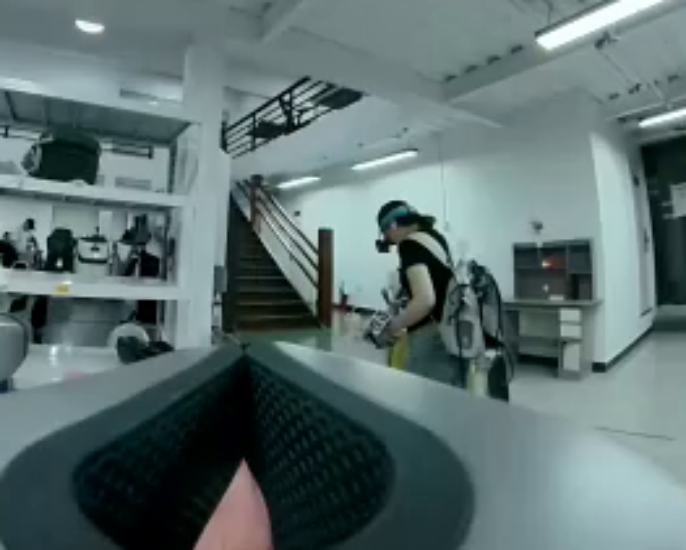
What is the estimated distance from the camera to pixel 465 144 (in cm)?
448.9

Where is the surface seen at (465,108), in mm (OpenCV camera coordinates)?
(1306, -1622, 3774)

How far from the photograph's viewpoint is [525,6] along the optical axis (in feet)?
7.34

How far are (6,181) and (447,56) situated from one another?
3.31m

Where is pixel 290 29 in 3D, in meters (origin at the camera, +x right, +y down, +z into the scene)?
(-0.332, -1.780, 2.489)

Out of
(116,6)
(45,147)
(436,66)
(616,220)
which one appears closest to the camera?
(45,147)

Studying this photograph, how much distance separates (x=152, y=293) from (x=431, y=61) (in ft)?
9.69

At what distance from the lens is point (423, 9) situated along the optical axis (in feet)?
7.67

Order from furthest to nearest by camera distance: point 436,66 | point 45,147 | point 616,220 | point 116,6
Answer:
point 616,220 → point 436,66 → point 116,6 → point 45,147

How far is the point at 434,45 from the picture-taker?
2845 millimetres

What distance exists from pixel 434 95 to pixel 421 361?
2.65 meters

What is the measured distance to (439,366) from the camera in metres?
1.78

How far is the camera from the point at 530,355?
424.6cm

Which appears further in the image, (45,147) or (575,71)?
(575,71)

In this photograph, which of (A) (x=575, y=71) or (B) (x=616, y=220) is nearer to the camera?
(A) (x=575, y=71)

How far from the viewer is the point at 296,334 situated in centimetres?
477.5

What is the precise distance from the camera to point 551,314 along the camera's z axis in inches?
157.95

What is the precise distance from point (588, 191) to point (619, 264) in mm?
847

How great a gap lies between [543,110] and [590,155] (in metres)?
0.69

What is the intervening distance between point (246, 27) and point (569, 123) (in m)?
3.41

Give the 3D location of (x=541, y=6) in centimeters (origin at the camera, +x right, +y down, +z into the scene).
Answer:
(148.9, -174.1, 226.6)

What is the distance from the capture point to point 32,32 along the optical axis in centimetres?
183.6
